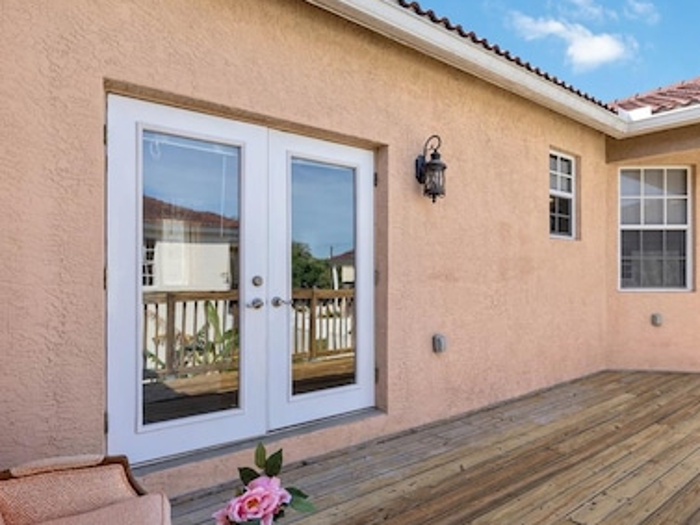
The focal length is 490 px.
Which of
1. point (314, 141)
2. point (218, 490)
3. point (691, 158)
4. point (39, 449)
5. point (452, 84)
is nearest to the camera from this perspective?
point (39, 449)

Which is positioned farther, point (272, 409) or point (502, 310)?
point (502, 310)

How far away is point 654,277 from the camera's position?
20.8 feet

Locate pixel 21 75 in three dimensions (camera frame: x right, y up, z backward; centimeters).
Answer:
(-164, 95, -269)

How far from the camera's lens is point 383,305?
13.5 feet

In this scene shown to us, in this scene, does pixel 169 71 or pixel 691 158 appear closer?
pixel 169 71

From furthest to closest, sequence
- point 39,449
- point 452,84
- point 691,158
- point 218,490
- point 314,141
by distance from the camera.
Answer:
point 691,158 → point 452,84 → point 314,141 → point 218,490 → point 39,449

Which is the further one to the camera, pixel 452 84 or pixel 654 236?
pixel 654 236

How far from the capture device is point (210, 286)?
340 cm

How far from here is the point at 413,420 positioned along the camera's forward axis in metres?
4.26

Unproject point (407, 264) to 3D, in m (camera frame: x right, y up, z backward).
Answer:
(0.52, -0.02, -4.22)

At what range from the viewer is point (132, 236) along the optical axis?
3.12 m

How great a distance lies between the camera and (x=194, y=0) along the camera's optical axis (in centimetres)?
320

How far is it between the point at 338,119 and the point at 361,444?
2.57m

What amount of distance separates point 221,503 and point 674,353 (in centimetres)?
596

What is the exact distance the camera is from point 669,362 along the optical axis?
20.1 ft

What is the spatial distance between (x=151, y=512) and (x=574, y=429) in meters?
3.48

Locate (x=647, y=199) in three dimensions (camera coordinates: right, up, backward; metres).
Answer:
(4.16, 0.88, -6.41)

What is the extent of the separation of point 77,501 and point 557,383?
16.6ft

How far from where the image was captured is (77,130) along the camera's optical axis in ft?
9.33

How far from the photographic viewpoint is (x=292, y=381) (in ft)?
12.4

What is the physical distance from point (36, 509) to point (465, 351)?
3.50m

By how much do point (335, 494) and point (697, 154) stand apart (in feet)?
20.5
